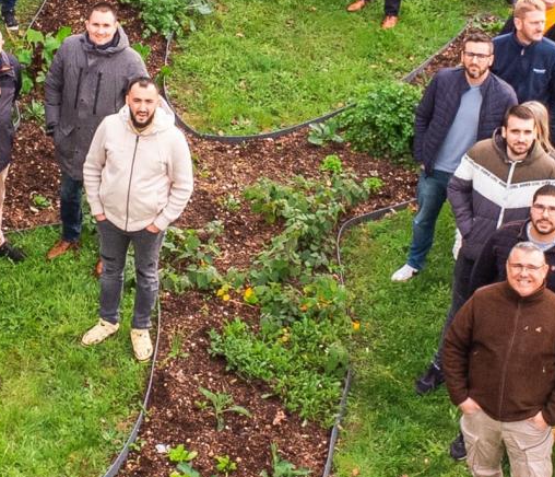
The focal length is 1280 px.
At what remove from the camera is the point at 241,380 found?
8103 mm

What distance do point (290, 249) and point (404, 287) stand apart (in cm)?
84

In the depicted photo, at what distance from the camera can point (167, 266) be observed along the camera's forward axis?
345 inches

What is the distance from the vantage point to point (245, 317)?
28.0 feet

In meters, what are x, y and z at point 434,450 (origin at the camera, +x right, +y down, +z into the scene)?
(0.93, 1.26, 7.75)

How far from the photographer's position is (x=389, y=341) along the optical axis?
8536 mm

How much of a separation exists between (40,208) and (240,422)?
2.42 meters

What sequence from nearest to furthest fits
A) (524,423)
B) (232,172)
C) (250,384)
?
(524,423) → (250,384) → (232,172)

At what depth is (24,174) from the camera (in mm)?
9483

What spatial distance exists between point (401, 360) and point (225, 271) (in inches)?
54.3

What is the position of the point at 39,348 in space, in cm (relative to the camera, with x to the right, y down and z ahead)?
(-148, 68, 805)

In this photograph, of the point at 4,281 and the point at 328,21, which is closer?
the point at 4,281

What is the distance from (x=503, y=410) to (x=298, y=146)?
4131mm

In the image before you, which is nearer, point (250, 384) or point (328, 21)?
point (250, 384)

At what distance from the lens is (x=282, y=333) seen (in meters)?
8.35

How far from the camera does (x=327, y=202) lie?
9.50 m

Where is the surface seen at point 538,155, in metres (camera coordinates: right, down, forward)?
(1.49, -0.47, 7.34)

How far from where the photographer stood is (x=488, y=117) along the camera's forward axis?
26.6 feet

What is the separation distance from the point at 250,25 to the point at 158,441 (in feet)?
16.9

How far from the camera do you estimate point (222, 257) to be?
9.00m

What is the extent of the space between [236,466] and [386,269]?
219 centimetres

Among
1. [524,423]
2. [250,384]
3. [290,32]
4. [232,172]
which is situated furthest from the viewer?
[290,32]
